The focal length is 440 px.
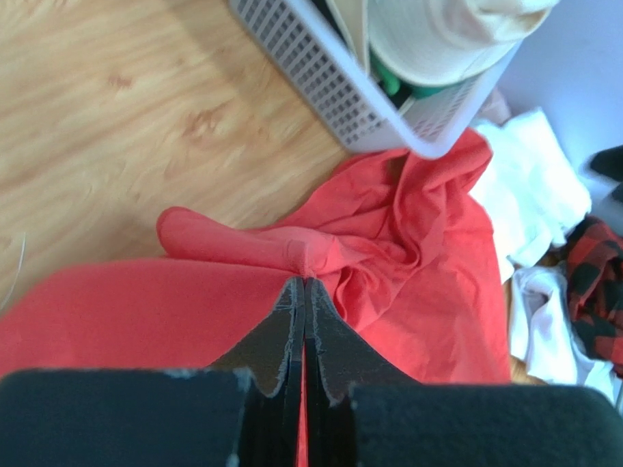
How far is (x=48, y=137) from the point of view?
0.310 metres

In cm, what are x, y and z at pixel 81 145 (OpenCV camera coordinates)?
(-16.8, -6.5, 32.1)

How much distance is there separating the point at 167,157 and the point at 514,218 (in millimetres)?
403

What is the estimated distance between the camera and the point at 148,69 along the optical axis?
36.3 cm

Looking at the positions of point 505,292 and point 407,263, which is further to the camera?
point 505,292

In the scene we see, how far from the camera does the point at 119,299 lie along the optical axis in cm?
26.6

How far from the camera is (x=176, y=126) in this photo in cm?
36.6

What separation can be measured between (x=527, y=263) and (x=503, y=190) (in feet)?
0.332

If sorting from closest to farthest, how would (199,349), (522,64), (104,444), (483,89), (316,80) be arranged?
(104,444) → (199,349) → (316,80) → (483,89) → (522,64)

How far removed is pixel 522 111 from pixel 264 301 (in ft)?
1.805

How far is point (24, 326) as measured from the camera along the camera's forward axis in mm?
260

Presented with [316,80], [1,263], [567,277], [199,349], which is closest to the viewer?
[199,349]

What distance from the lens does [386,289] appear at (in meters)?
0.391

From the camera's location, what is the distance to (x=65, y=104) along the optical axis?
32.2cm

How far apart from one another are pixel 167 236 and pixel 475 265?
0.302 m

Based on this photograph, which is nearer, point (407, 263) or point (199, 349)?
point (199, 349)

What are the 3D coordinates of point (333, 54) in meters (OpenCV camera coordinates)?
(0.016, -0.135, 0.334)

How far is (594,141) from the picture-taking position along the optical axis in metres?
0.606

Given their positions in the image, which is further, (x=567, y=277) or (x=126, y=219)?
(x=567, y=277)

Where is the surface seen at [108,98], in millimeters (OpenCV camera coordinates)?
(-157, -104, 340)

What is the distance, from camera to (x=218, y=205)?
0.372 meters

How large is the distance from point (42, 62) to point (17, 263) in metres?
0.149

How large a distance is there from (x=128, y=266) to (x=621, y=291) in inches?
21.41
